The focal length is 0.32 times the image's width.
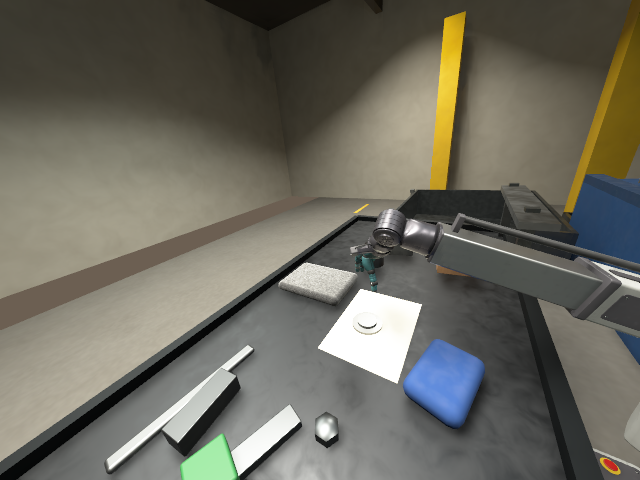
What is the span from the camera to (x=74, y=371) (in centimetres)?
175.0

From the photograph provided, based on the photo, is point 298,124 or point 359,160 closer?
point 359,160

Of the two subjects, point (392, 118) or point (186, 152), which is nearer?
point (186, 152)

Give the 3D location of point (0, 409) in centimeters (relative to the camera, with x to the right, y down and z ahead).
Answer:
(-215.2, 114.2, 151.7)

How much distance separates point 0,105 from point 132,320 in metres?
3.241

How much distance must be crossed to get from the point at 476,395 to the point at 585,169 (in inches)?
185.02

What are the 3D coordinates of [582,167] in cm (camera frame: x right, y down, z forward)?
(396.1, -109.4, 339.9)

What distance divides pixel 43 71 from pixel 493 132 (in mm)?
7183

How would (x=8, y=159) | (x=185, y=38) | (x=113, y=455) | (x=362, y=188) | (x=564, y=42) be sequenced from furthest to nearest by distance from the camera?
(x=362, y=188)
(x=185, y=38)
(x=564, y=42)
(x=8, y=159)
(x=113, y=455)

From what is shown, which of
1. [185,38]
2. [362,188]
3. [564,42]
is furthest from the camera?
[362,188]

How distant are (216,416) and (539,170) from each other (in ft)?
19.550

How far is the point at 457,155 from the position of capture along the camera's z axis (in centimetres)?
479.6

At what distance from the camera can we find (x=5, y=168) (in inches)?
112.43

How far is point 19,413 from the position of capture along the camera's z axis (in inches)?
58.21

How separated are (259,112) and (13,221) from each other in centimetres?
505.4

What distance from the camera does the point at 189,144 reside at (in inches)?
183.85

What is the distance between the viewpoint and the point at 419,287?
92.7 cm

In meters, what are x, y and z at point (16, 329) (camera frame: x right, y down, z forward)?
(-3.110, 0.917, 2.309)

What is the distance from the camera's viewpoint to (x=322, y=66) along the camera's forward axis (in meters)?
5.574

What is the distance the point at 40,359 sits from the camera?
1.898 meters

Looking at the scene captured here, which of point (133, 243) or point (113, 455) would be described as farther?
point (133, 243)

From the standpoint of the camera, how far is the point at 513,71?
3934 millimetres

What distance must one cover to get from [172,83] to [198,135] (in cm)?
93.4
